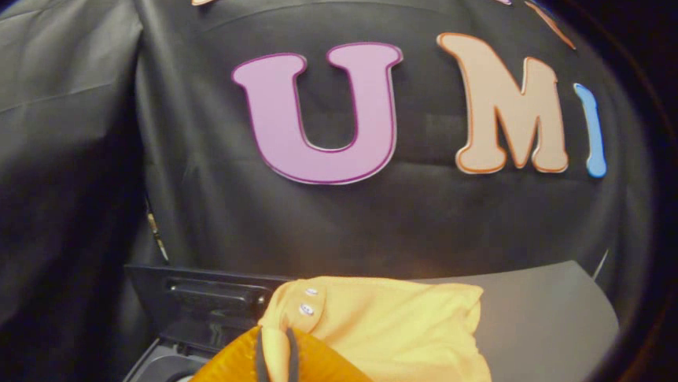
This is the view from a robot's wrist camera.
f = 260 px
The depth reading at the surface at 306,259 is 538 mm.
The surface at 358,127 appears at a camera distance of 441 mm.
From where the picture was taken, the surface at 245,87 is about 439 mm away.
